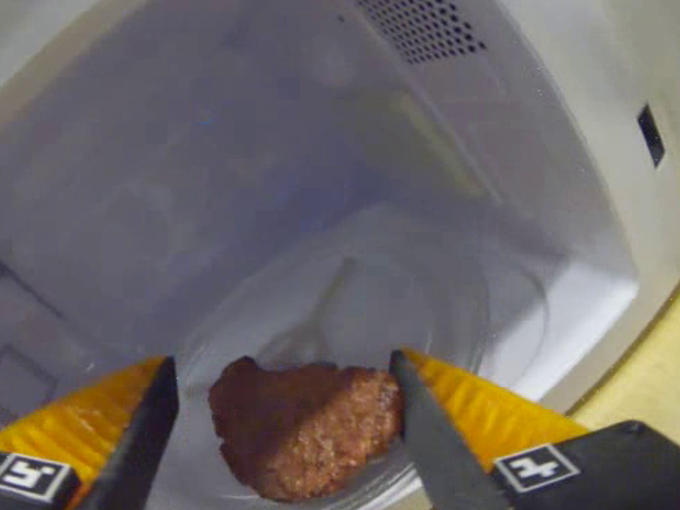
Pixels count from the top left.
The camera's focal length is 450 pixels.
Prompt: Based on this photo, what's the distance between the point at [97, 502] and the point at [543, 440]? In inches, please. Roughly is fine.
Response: About 4 inches

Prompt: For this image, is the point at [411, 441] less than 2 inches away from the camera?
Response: No

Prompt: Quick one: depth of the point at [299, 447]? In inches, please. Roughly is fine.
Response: About 5 inches

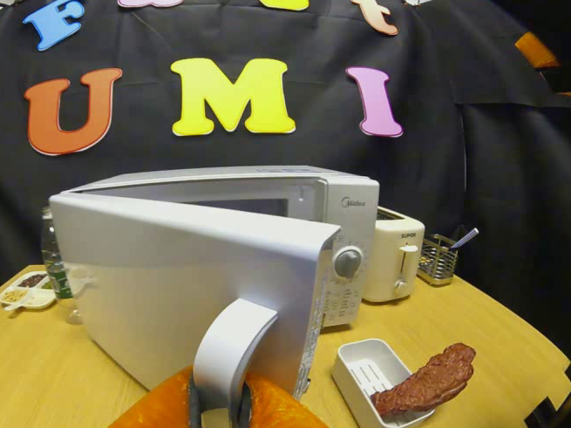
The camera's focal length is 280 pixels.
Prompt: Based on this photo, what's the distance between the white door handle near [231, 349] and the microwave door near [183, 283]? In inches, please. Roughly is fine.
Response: About 2 inches

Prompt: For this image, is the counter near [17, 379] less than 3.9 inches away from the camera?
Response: No

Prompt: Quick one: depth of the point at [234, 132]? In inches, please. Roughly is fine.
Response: About 28 inches

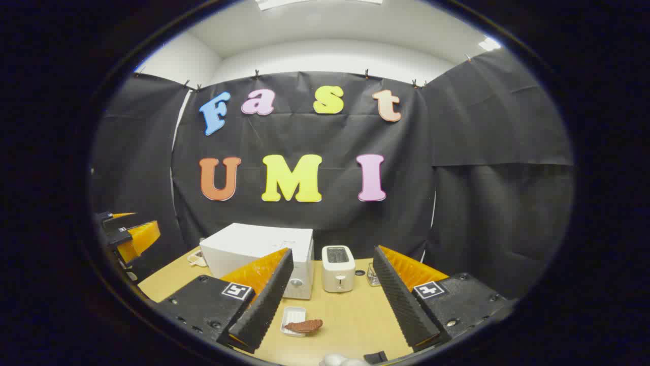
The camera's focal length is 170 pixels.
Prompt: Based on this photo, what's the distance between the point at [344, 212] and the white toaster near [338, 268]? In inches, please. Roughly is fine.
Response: About 18 inches

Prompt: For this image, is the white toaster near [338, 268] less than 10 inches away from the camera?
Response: No

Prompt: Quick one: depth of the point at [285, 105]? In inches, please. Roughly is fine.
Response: About 36 inches

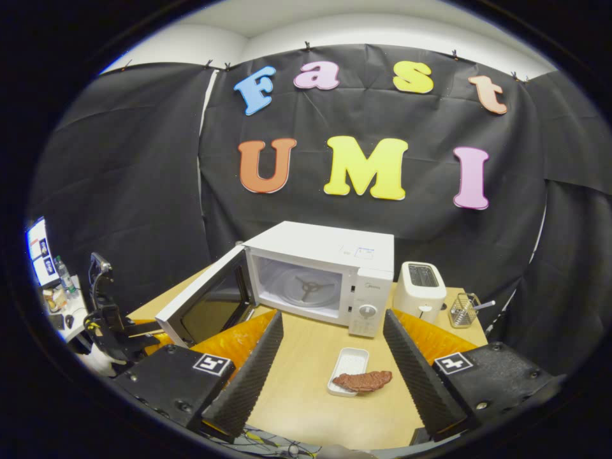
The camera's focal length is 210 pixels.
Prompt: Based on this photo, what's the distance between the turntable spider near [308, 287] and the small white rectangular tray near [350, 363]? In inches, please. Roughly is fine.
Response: About 13 inches

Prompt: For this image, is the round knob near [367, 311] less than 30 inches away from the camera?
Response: Yes

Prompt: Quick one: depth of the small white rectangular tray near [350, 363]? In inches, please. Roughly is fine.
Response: About 15 inches

